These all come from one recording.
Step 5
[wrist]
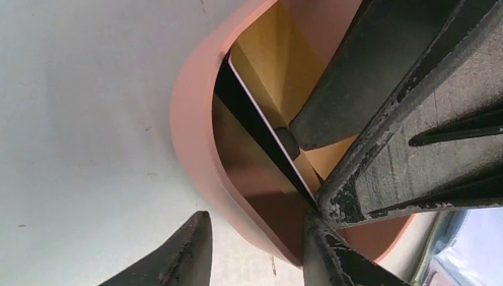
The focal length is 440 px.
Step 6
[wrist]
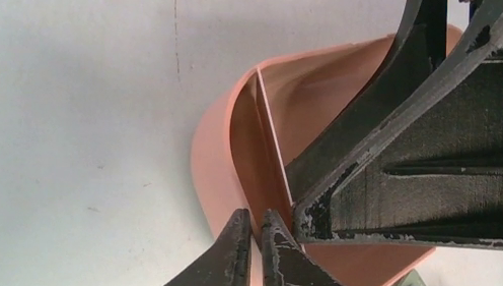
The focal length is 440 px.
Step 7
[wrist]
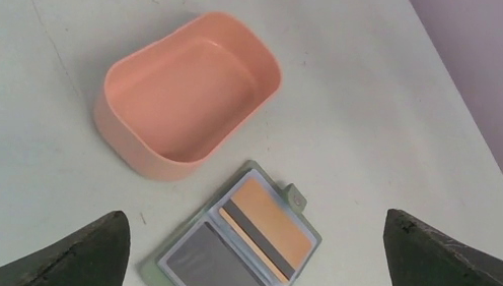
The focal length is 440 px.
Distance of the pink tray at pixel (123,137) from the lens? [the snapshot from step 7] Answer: The picture puts the pink tray at pixel (123,137) at a depth of 322 mm.
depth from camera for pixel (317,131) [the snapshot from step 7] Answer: Relative to the camera, pixel (317,131) sits at a depth of 495 mm.
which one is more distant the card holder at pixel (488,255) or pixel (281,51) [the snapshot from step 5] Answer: Comparing pixel (281,51) and the card holder at pixel (488,255), the more distant object is the card holder at pixel (488,255).
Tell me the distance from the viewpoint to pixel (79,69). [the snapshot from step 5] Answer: Along the camera's viewing axis, pixel (79,69) is 150 mm out.
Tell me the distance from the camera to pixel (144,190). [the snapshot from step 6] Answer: Looking through the camera, pixel (144,190) is about 179 mm away.
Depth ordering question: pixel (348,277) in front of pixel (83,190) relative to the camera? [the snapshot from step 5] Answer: Yes
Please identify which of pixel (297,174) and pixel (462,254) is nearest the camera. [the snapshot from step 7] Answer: In the depth comparison of pixel (297,174) and pixel (462,254), the closer one is pixel (462,254).
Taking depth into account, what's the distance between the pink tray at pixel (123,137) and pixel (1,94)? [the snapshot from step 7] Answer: A string stretched from the pink tray at pixel (123,137) to pixel (1,94) would measure 93 mm.
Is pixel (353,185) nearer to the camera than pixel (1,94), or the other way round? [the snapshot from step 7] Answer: Between pixel (1,94) and pixel (353,185), the one closer to the camera is pixel (1,94).
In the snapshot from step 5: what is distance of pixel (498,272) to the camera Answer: The camera sees pixel (498,272) at a depth of 255 mm.
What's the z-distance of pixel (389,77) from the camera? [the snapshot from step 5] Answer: The picture puts pixel (389,77) at a depth of 167 mm.
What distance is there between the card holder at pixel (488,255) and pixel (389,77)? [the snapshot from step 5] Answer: Measured point to point, the card holder at pixel (488,255) and pixel (389,77) are 151 mm apart.
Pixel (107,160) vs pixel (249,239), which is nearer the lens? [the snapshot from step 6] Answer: Of pixel (107,160) and pixel (249,239), the camera is closer to pixel (249,239).
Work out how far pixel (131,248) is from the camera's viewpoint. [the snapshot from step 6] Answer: Seen from the camera, pixel (131,248) lies at a depth of 173 mm.
